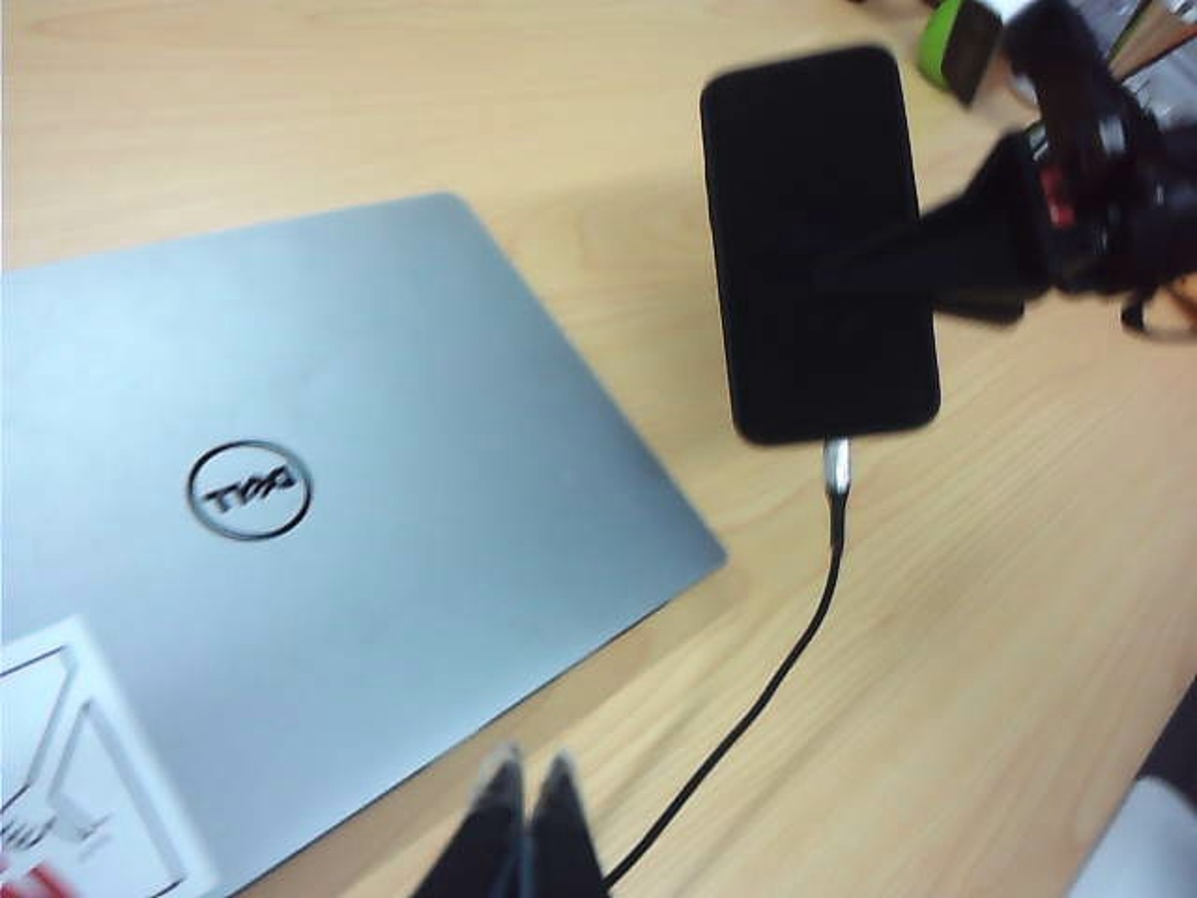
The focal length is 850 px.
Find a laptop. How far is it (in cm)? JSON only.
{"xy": [333, 500], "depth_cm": 31.1}
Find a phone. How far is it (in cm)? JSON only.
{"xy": [805, 135], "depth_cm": 33.9}
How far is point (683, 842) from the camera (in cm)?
31.8
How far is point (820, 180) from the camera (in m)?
0.336
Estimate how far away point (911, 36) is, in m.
0.842
